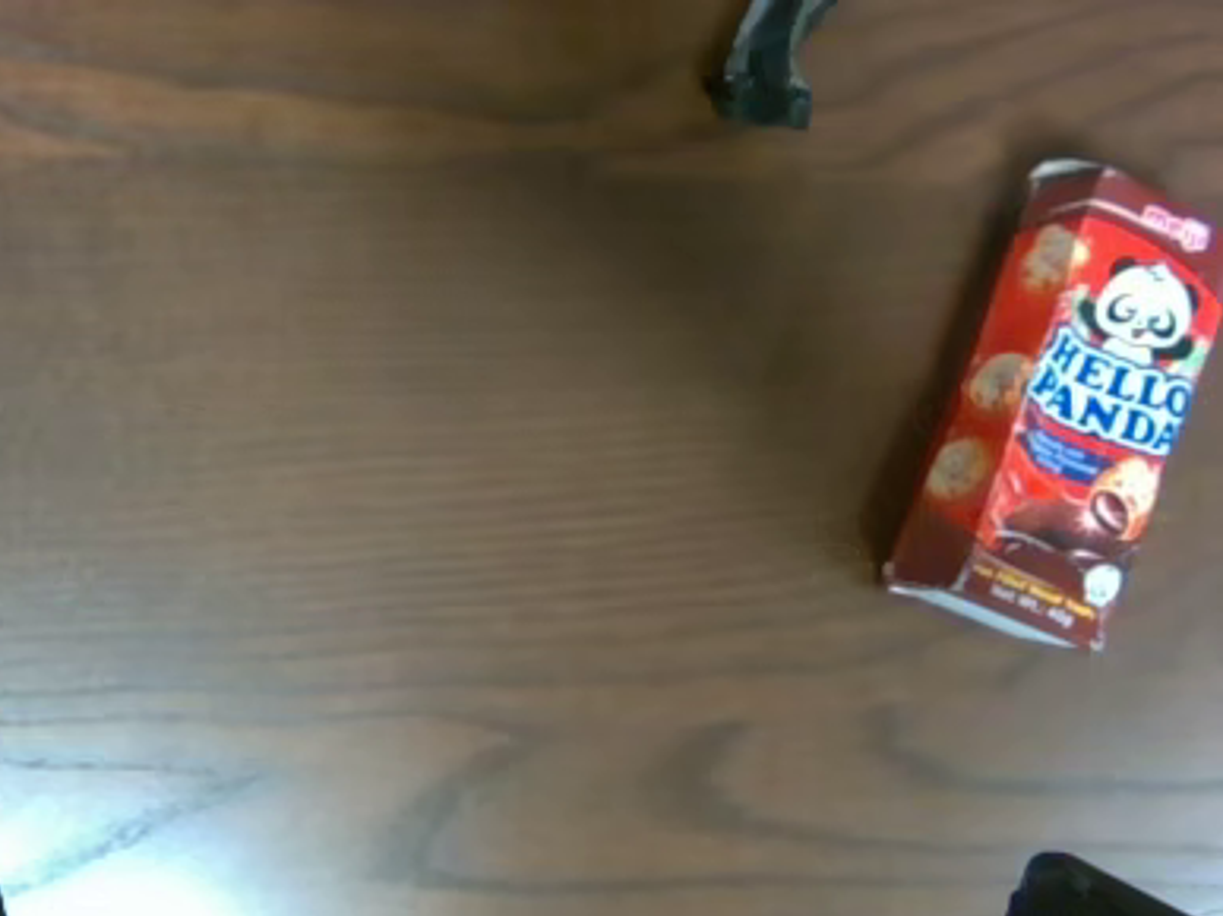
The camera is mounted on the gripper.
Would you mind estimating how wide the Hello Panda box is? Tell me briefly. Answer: In reality, the Hello Panda box is 0.066 metres wide.
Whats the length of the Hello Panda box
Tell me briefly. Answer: The longest side of the Hello Panda box is approximately 0.144 metres.
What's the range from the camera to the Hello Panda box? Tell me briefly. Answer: The z-distance from the camera to the Hello Panda box is 0.321 metres.
